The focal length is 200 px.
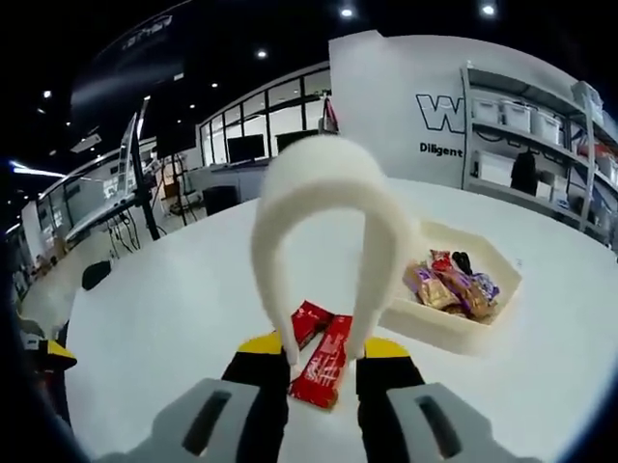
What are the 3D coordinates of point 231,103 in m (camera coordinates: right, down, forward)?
(-2.206, -3.438, 3.776)

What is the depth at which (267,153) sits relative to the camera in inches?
152.74

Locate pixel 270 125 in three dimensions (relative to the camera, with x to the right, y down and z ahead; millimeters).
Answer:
(-1017, -2389, 3555)

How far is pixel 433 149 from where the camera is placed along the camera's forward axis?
6.051 ft

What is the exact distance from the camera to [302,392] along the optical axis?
11.0cm

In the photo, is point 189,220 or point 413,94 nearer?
point 413,94

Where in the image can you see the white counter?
(175,309)

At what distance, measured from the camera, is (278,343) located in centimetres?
9.0

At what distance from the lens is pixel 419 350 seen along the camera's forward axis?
14.8 cm

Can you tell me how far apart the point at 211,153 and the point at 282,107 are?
2813 millimetres

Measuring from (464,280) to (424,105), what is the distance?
93.81 inches

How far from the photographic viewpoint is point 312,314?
0.580ft

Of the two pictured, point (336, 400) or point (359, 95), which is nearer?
point (336, 400)

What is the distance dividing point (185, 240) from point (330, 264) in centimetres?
32.0

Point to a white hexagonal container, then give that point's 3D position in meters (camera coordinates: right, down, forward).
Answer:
[454,323], at (0.113, 0.069, 0.136)

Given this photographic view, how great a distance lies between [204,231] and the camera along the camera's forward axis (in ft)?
1.317

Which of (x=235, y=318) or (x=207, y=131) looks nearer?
(x=235, y=318)

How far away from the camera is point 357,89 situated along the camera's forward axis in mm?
1934

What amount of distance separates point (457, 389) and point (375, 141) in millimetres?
2551
